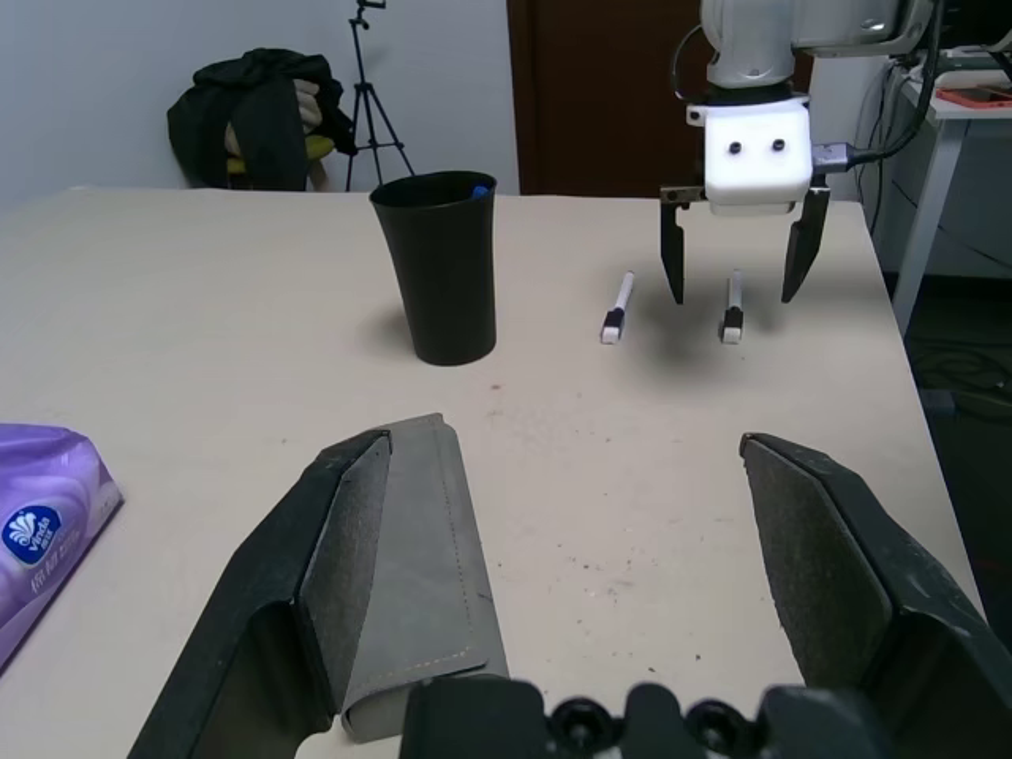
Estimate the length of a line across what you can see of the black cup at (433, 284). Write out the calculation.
Real span ≈ 13.1 cm
Opposite edges: (433, 174), (433, 364)
Span in pixels = 364 - 174 = 190 px
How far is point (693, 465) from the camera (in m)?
0.321
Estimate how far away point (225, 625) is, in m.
0.069
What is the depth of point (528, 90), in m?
2.064
